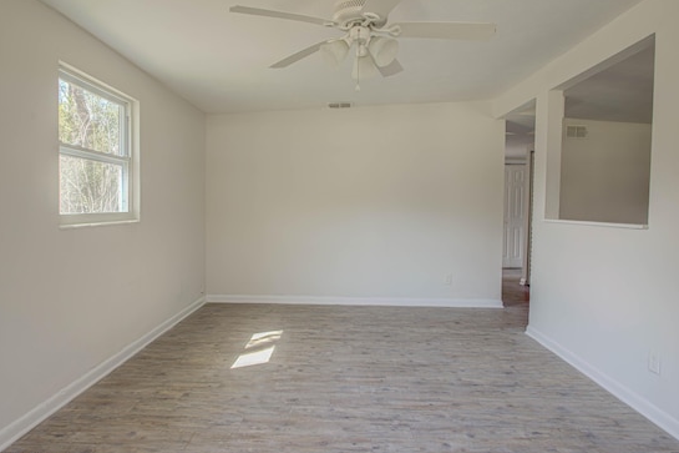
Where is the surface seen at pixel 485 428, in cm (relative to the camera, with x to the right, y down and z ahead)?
(82, 114, 194)

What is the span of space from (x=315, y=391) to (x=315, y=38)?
2.45 metres

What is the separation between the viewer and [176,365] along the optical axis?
264 centimetres

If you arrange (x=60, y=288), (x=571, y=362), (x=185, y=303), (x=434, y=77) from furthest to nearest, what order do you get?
(x=185, y=303) > (x=434, y=77) > (x=571, y=362) > (x=60, y=288)

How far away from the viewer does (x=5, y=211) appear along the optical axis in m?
1.70

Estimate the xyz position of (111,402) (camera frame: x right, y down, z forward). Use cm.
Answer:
(-145, 112, 211)

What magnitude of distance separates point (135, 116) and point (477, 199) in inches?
150

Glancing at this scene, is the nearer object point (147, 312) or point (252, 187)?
point (147, 312)

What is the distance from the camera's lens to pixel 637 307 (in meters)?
2.17

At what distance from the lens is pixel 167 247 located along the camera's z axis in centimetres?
342

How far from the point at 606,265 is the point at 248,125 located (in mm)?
3938

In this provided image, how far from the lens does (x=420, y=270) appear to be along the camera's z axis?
4287 millimetres

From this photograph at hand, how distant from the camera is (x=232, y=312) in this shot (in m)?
3.98

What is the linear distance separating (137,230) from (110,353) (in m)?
1.00

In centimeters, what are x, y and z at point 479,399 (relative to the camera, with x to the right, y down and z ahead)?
(90, 112, 222)

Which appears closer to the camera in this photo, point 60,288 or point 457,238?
point 60,288

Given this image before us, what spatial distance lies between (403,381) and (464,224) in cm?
239

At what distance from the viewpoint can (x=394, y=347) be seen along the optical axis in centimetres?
303

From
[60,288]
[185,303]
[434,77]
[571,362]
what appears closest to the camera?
[60,288]

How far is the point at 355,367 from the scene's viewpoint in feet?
8.64

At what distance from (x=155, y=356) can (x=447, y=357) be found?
2.45 m

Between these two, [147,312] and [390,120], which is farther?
[390,120]

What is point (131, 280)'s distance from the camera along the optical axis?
280 cm
